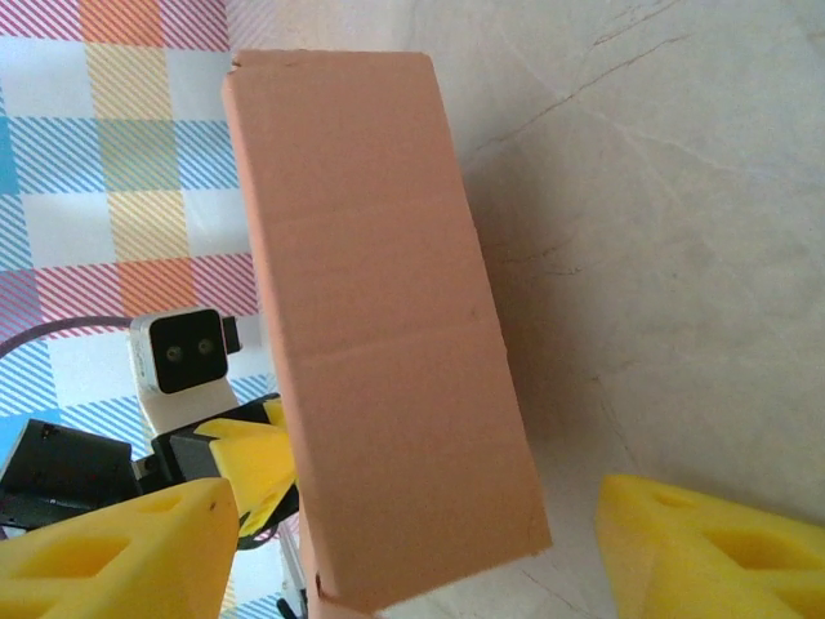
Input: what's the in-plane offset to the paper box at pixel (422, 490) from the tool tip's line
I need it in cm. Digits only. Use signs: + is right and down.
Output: [+0.1, -0.6]
